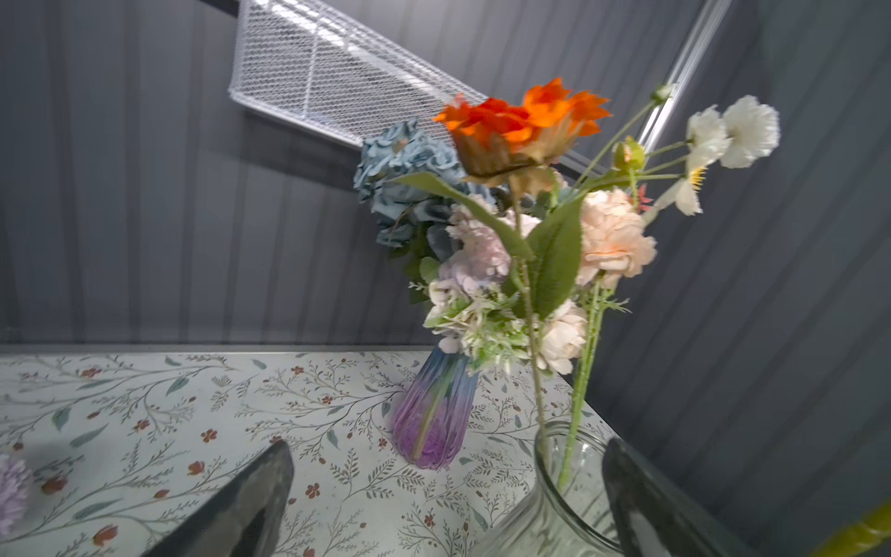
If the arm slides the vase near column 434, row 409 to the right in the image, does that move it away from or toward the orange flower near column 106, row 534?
Away from

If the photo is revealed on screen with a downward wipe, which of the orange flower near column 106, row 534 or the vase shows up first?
The vase

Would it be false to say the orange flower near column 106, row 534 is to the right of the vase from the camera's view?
Yes

